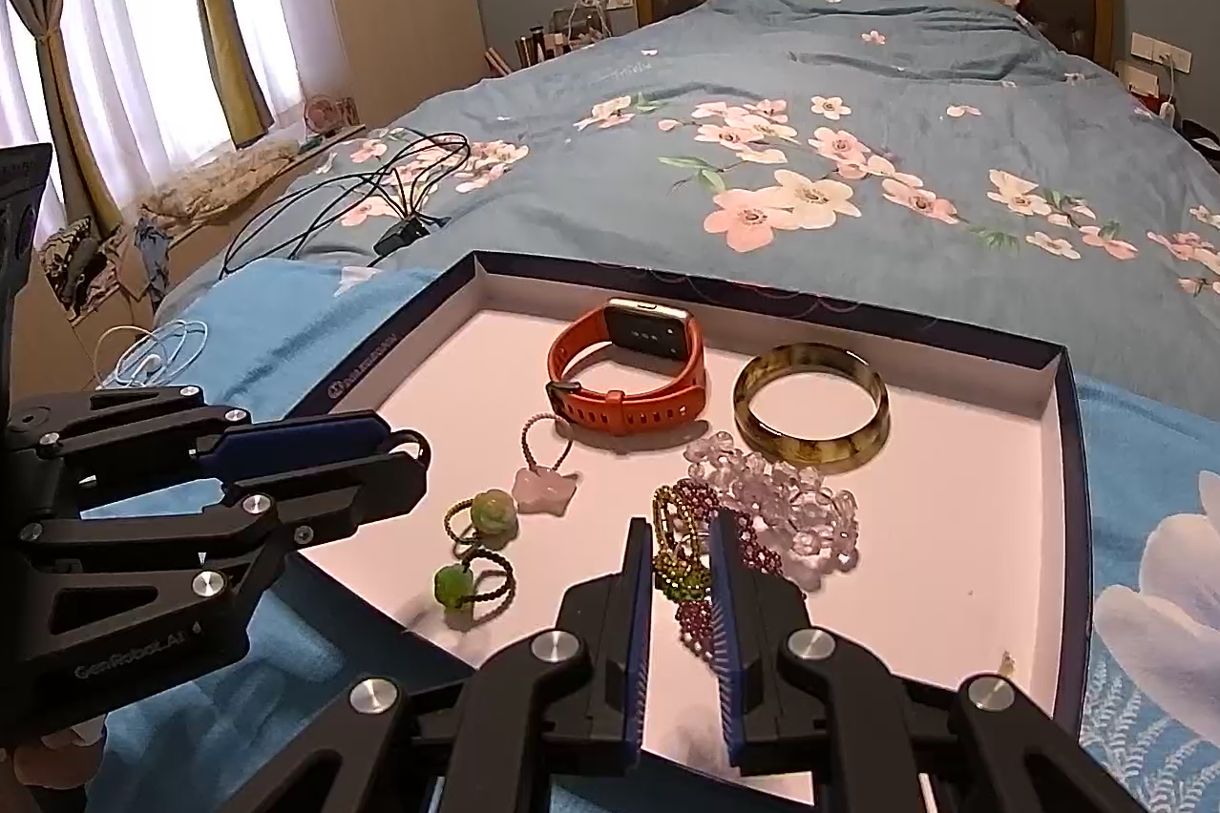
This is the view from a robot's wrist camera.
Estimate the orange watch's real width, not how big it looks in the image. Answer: Best guess: 0.07 m.
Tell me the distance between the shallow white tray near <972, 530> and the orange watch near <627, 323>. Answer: Best guess: 0.17 m.
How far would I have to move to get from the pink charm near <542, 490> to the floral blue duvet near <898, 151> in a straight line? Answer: Around 0.68 m, point to point.
